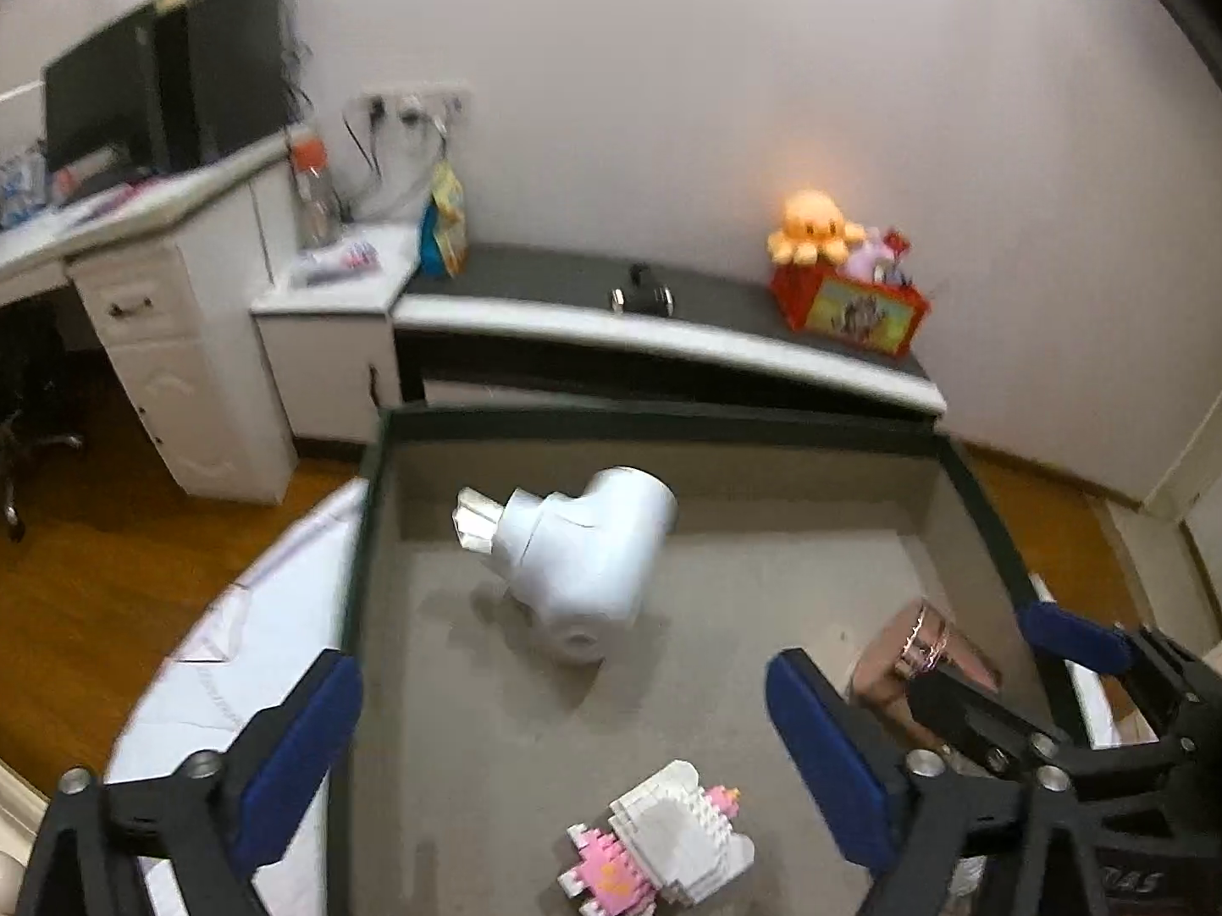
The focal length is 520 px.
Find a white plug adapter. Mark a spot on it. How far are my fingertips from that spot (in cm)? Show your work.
Where the fingertips would meet: at (557, 643), depth ≈ 13.1 cm
White plug adapter: at (587, 559), depth ≈ 15.8 cm
Ahead = object depth − fingertip depth = 15.8 − 13.1 = 2.7 cm
Right of the fingertips ≈ 0.9 cm
Down from the fingertips ≈ -1.9 cm
Total distance = √(ahead² + right² + down²) = √(2.7² + 0.9² + (-1.9)²) = 3.4 cm
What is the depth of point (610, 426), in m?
0.204
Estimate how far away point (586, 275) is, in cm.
101.8
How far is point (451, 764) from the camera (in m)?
0.161
